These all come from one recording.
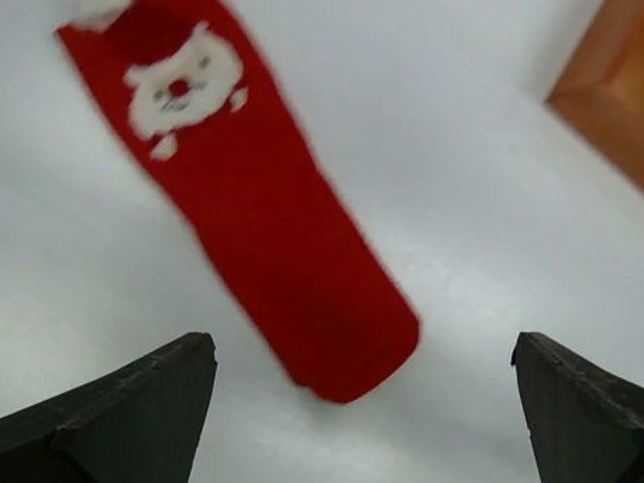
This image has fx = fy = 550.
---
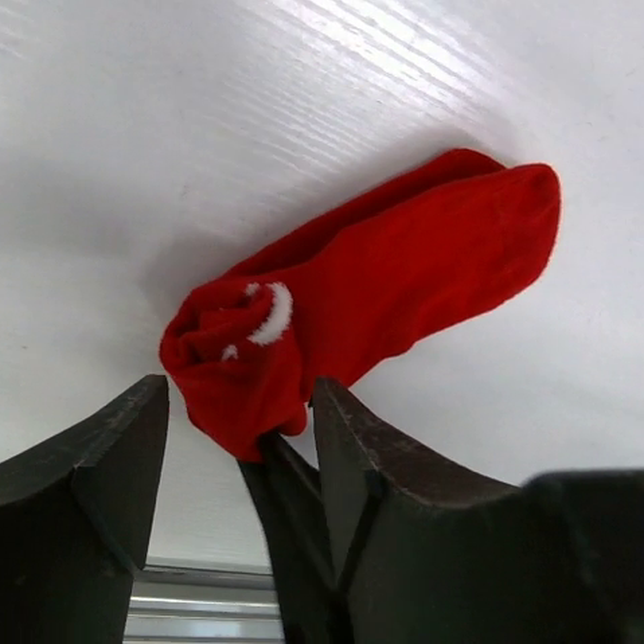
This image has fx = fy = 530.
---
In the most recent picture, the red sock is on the right.
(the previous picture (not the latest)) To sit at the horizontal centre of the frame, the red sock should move right.
